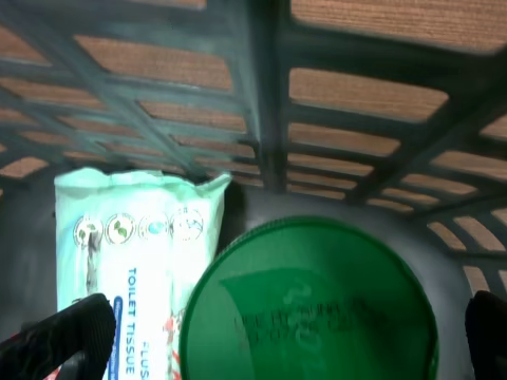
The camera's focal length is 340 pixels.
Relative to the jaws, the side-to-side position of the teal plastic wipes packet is 64mm to the left.
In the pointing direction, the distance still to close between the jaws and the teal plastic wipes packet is 54mm.
